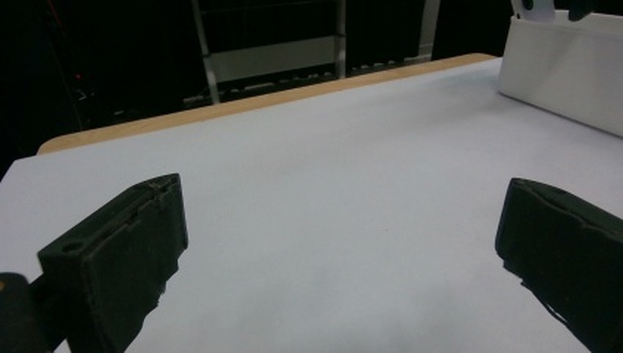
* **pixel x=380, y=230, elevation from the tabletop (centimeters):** 0.0
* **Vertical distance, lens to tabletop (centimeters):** 17.0
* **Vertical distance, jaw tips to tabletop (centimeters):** 9.9
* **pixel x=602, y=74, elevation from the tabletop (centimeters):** 5.7
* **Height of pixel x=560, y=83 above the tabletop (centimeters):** 3.8
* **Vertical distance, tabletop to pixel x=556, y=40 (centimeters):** 8.2
